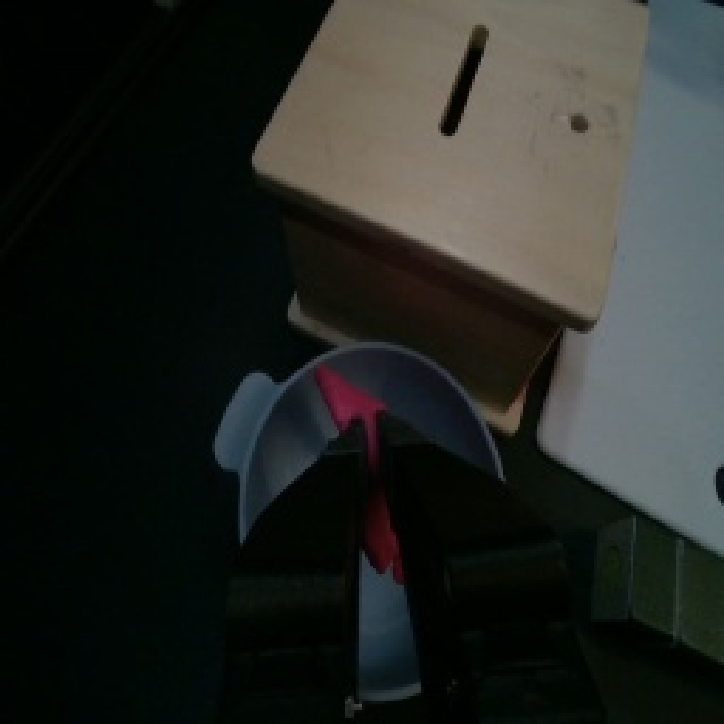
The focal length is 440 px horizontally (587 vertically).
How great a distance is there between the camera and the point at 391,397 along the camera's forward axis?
0.227m

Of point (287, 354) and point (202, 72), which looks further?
point (202, 72)

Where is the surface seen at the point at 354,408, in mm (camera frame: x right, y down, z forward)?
(-2, 11, 140)

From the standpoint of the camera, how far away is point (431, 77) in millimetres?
192

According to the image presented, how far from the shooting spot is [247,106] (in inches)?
13.00

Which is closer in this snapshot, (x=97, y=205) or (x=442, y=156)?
(x=442, y=156)

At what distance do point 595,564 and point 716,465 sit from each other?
8.5 cm

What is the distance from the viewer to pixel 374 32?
0.664 ft

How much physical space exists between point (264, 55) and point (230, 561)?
11.33 inches

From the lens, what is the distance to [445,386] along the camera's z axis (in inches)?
8.20

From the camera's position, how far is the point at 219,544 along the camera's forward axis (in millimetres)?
228

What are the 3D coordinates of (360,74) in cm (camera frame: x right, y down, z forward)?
(0.0, -9.5, 19.3)

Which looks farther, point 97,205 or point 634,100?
point 97,205

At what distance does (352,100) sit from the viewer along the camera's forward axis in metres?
0.188

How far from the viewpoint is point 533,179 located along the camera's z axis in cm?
17.3

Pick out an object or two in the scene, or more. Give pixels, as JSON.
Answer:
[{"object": "blue-grey bowl", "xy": [436, 428]}]

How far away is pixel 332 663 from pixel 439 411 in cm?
15.6

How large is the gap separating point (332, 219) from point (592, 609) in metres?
0.184
